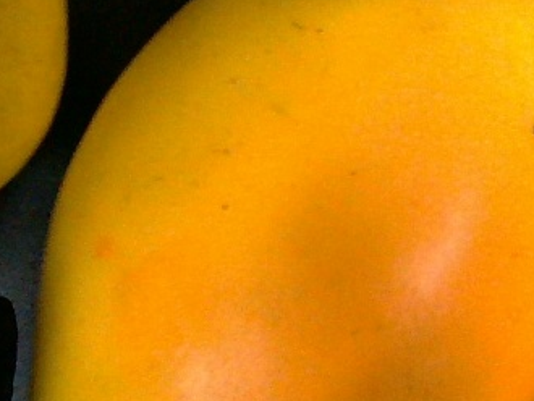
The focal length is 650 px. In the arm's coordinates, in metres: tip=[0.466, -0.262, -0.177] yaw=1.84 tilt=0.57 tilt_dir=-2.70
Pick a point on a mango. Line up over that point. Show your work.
Mango: pixel (324, 256)
Where the gripper would land: (278, 326)
Error right in the image ≈ 0.005 m
Error up in the image ≈ 0.014 m
Image right, in the arm's axes = (cos(yaw), sin(yaw)) = (cos(1.84), sin(1.84)) = (-0.266, 0.964)
Image up, in the arm's axes = (-sin(yaw), cos(yaw)) = (-0.964, -0.266)
Move = error right × image right + error up × image up = 0.005 × (-0.266, 0.964) + 0.014 × (-0.964, -0.266) = (-0.015, 0.001) m
New position = tip + move = (0.466, -0.262) + (-0.015, 0.001) = (0.451, -0.261) m
Distance to move = √((-0.015)² + 0.001²) = 0.015 m
Already lined up (within 0.02 m)? 0.015 < 0.02, so yes
